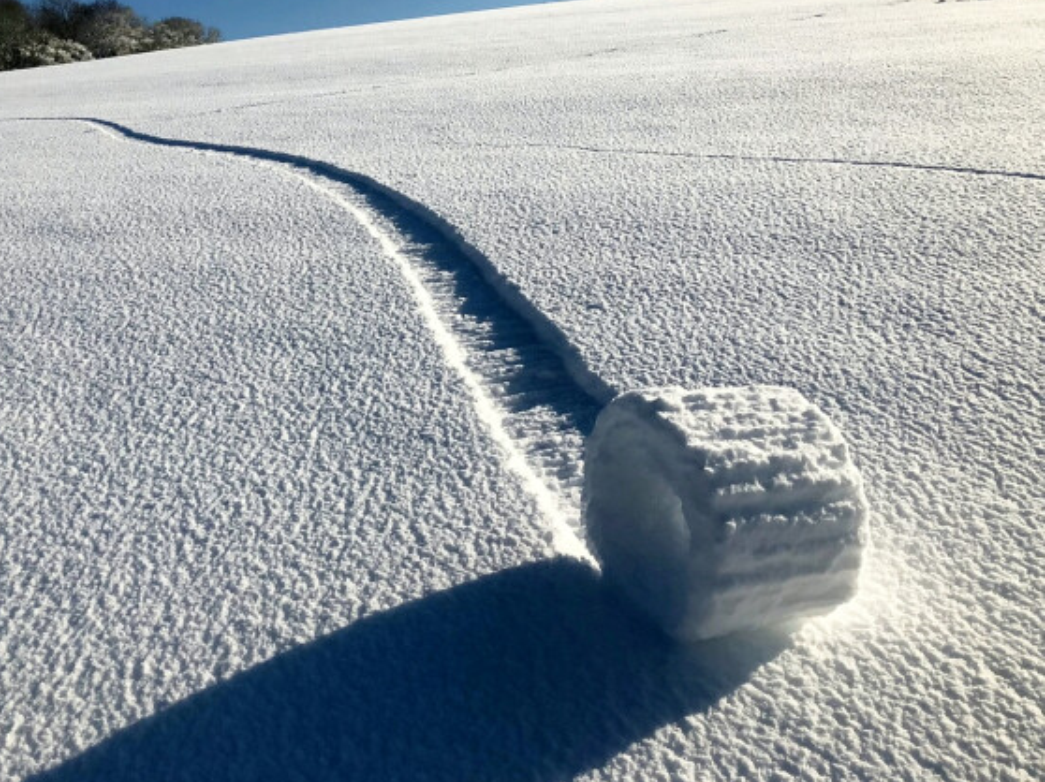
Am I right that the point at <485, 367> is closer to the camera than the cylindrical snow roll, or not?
No
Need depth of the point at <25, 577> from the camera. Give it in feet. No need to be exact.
In this image, the depth of the point at <25, 577> is roughly 8 feet.
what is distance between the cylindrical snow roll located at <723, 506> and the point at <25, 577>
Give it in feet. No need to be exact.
Going straight from the cylindrical snow roll located at <723, 506> to the point at <25, 577> covers 4 feet.
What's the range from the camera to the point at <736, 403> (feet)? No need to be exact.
The estimated depth of the point at <736, 403> from the camera is 7 feet.
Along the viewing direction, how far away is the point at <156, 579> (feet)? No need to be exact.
The camera's distance to the point at <156, 579> comes out to 8 feet.
